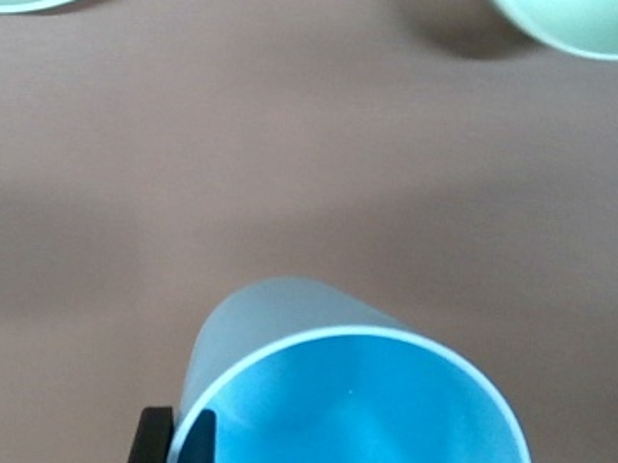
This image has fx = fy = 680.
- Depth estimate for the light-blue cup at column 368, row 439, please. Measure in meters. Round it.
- ~0.21 meters.
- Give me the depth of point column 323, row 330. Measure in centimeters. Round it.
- ~14 centimeters.
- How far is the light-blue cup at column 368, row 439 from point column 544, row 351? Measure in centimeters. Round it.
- ~22 centimeters.
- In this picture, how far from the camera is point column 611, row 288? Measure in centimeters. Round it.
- ~39 centimeters.
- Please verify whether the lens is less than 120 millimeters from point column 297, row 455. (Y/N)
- N.
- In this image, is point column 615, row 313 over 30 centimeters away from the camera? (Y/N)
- Y.
